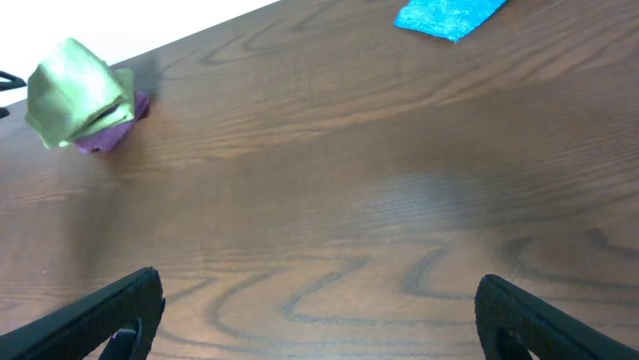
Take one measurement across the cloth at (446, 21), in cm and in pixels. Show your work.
Actual size ≈ 12.1 cm
Edges: (395, 21), (484, 21)
Size in pixels = 484 − 395 = 89 px
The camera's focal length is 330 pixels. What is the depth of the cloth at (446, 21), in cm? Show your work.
Depth = focal length × actual size / size in pixels = 330 × 12.1 / 89 = 44.9 cm
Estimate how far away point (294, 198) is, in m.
0.419
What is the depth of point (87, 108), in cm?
54.7
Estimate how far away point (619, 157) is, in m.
0.312
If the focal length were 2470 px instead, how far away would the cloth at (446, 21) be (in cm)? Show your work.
Depth = focal length × actual size / size in pixels = 2470 × 12.1 / 89 = 335.8 cm
